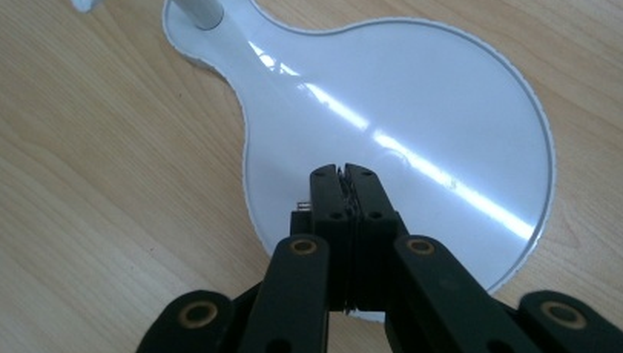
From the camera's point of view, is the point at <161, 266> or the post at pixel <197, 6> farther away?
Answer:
point at <161, 266>
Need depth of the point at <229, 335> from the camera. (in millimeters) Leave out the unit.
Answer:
53
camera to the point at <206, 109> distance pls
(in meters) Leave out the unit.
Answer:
0.22
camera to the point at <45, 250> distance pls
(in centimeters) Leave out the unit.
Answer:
23
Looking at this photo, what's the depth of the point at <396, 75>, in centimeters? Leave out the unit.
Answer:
19
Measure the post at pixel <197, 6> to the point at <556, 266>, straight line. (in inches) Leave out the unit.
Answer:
10
